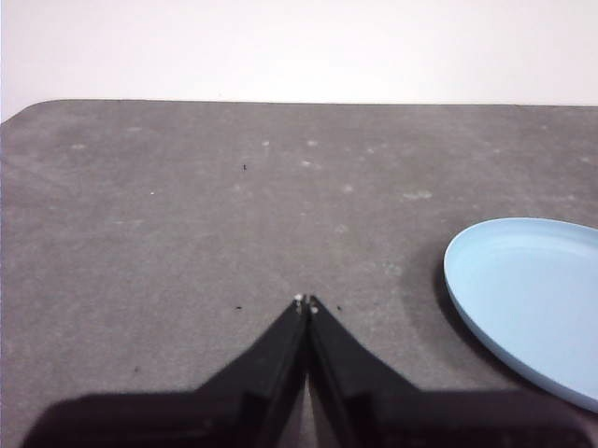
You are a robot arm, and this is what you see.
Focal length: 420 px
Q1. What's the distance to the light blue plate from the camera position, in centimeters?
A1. 33.3

